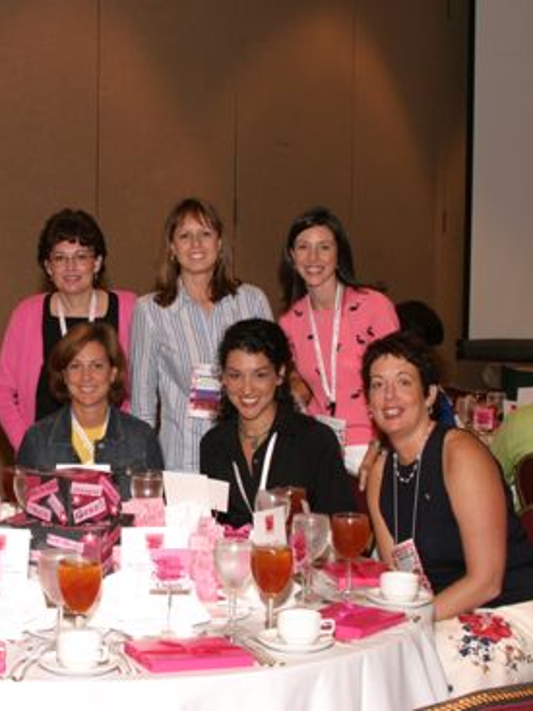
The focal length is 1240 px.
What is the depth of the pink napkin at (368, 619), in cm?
258.2
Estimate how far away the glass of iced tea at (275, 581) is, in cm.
249.2
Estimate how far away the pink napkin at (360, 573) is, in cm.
293.6
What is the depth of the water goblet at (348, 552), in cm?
287.7
